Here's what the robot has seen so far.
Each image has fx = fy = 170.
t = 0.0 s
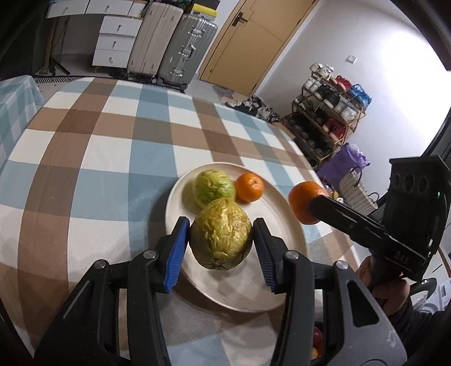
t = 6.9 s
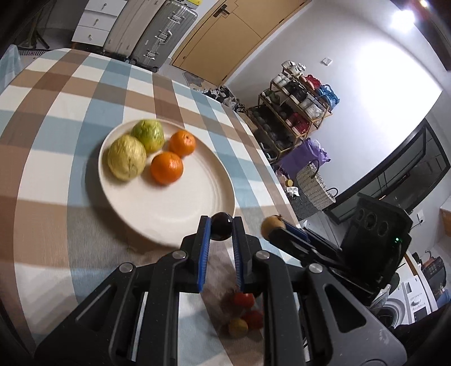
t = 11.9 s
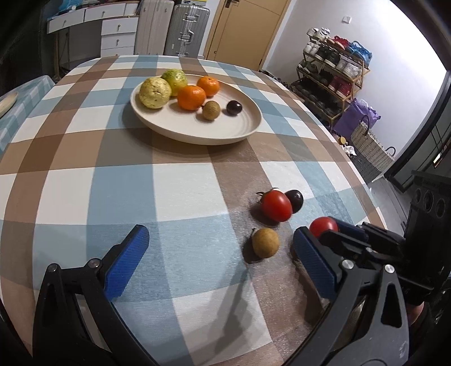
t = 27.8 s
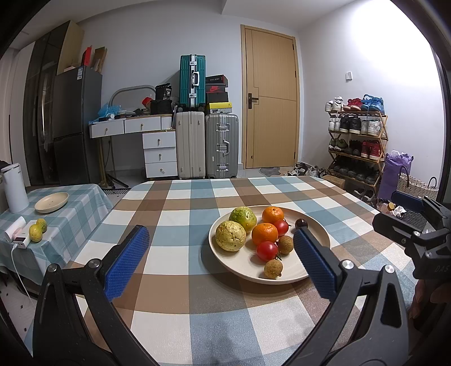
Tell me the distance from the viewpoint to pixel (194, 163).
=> 84.6 inches.
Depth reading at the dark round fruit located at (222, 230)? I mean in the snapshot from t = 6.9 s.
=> 5.9 inches.
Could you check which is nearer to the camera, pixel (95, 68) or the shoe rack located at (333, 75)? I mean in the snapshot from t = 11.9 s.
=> Pixel (95, 68).
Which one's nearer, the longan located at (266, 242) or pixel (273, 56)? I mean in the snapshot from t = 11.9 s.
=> The longan located at (266, 242).
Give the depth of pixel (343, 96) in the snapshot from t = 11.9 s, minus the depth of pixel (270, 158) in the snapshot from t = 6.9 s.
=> -27.1 inches.
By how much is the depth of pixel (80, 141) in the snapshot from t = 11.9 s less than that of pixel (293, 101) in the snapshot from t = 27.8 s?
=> 113.3 inches.
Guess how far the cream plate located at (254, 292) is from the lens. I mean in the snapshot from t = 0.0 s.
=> 7.8 inches.
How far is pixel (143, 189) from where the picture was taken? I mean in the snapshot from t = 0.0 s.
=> 9.4 inches.
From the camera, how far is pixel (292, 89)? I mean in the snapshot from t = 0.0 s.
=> 99.3 inches.
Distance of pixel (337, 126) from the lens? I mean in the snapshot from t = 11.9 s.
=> 60.3 inches.
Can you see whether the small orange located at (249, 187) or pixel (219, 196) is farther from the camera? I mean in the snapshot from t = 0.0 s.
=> The small orange located at (249, 187).
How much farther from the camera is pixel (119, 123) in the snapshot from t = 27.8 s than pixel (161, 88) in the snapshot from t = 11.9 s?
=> 65.9 inches.
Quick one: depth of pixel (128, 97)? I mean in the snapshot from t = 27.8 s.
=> 94.6 inches.
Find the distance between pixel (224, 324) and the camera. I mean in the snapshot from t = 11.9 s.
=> 4.8 inches.
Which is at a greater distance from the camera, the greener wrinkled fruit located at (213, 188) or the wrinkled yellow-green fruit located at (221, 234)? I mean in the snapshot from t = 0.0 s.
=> The greener wrinkled fruit.
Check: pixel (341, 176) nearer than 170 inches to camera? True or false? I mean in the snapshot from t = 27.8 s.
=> True.
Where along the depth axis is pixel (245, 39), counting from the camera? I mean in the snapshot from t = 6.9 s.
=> 95.6 inches.
